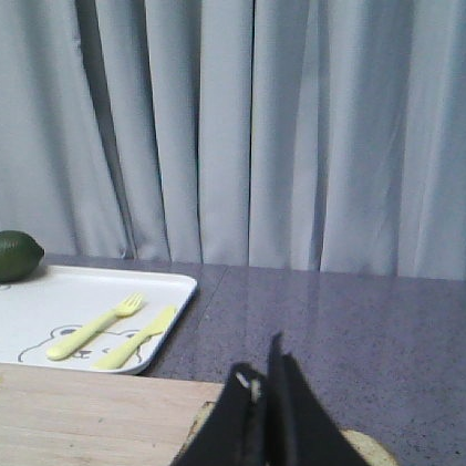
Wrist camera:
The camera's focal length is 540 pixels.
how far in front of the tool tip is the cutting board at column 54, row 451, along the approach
199 millimetres
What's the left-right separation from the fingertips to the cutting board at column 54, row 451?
138 millimetres to the left
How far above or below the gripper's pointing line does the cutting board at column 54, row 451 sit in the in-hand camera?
182 millimetres down
